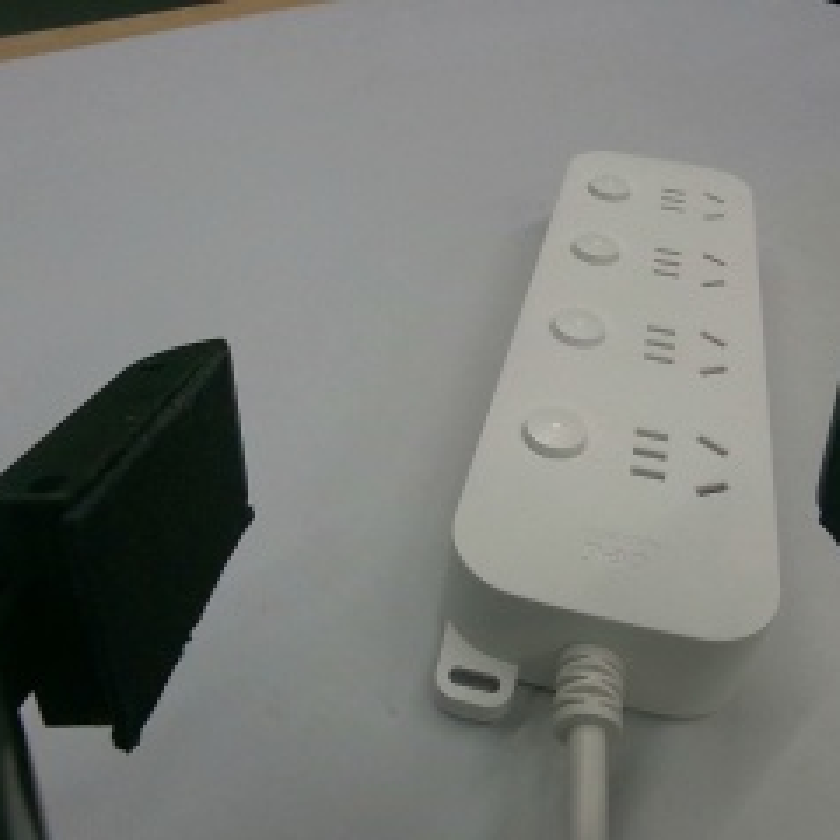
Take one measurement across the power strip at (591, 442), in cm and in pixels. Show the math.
True size ~ 6.6 cm
Edge pixels: (486, 428), (770, 467)
Size in pixels = sqrt((770 - 486)**2 + (467 - 428)**2) = 287 px
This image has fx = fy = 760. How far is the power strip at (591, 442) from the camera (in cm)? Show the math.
Distance = focal length * true size / size in pixels = 760 * 6.6 / 287 = 17.5 cm
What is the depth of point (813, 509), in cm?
20.5
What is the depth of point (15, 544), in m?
0.069
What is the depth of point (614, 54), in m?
0.470
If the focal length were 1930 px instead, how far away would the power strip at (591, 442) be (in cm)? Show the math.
Distance = focal length * true size / size in pixels = 1930 * 6.6 / 287 = 44.4 cm
